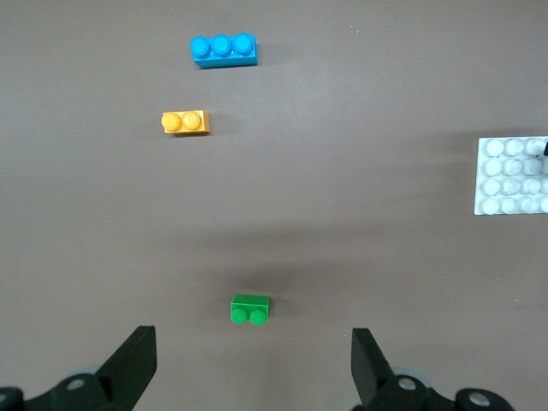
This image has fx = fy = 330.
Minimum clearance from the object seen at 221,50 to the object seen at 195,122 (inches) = 3
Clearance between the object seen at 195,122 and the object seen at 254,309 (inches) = 11
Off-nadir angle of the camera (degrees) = 9
